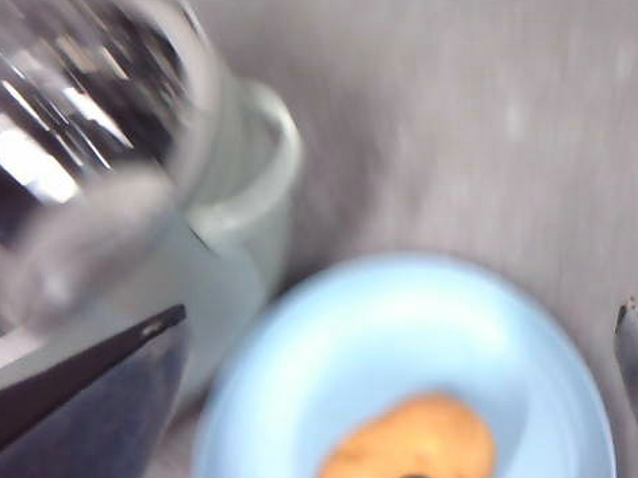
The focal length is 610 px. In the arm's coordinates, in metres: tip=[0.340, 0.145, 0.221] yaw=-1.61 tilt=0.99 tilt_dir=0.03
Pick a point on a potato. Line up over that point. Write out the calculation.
Potato: at (415, 451)
Going straight down, the gripper lands at: (433, 469)
Gap right in the image ≈ -0.007 m
Gap up in the image ≈ 0.007 m
Image right, in the arm's axes = (cos(yaw), sin(yaw)) = (cos(-1.61), sin(-1.61)) = (-0.039, -0.999)
Image up, in the arm's axes = (-sin(yaw), cos(yaw)) = (0.999, -0.039)
Move = gap right * image right + gap up * image up = -0.007 * (-0.039, -0.999) + 0.007 * (0.999, -0.039) = (0.007, 0.007) m
Target = tip + move = (0.340, 0.145) + (0.007, 0.007) = (0.347, 0.152) m
Length of the move = sqrt(0.007^2 + 0.007^2) = 0.010 m
Lined up to begin with (within 0.02 m)? 0.010 < 0.02, so yes
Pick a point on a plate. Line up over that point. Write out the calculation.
Plate: at (408, 330)
Going straight down, the gripper lands at: (433, 469)
Gap right in the image ≈ -0.014 m
Gap up in the image ≈ 0.082 m
Image right, in the arm's axes = (cos(yaw), sin(yaw)) = (cos(-1.61), sin(-1.61)) = (-0.039, -0.999)
Image up, in the arm's axes = (-sin(yaw), cos(yaw)) = (0.999, -0.039)
Move = gap right * image right + gap up * image up = -0.014 * (-0.039, -0.999) + 0.082 * (0.999, -0.039) = (0.082, 0.011) m
Target = tip + move = (0.340, 0.145) + (0.082, 0.011) = (0.422, 0.156) m
Length of the move = sqrt(0.082^2 + 0.011^2) = 0.083 m
Lined up to begin with (within 0.02 m)? 0.083 >= 0.02, so no
